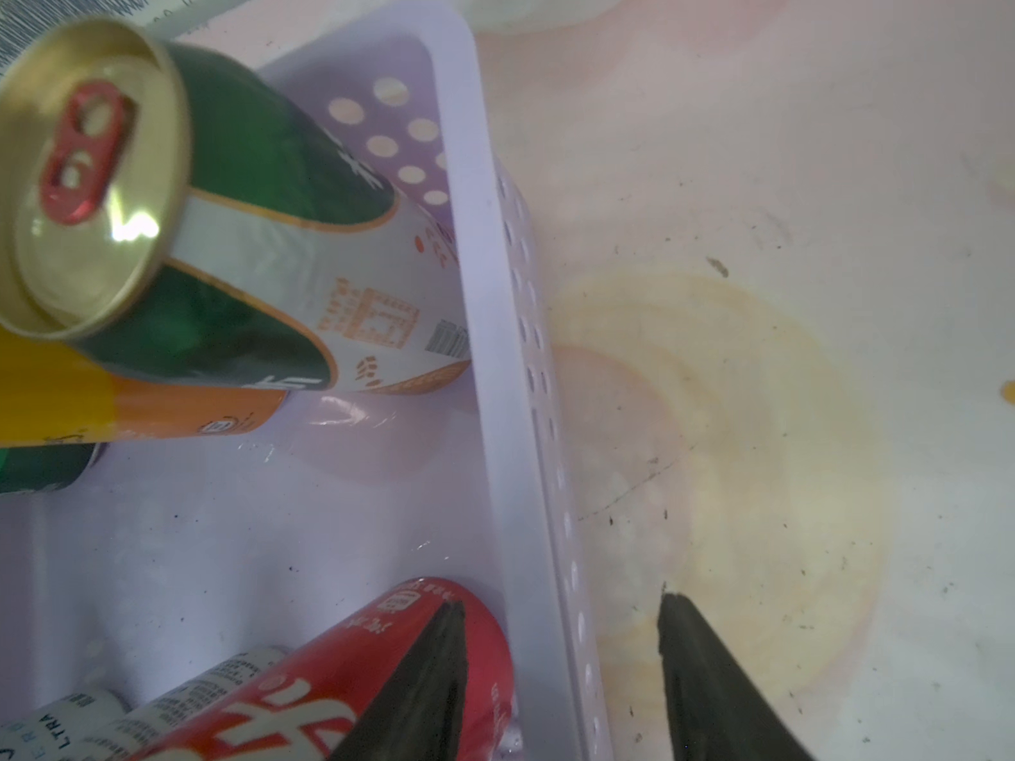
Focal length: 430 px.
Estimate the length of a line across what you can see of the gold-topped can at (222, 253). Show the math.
Actual size ≈ 5.9 cm
Opposite edges: (181, 383), (274, 90)
Size in the image = √((274 - 181)² + (383 - 90)²) = 307 px
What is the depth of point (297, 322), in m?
0.092
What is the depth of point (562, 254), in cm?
17.4
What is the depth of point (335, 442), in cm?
19.6
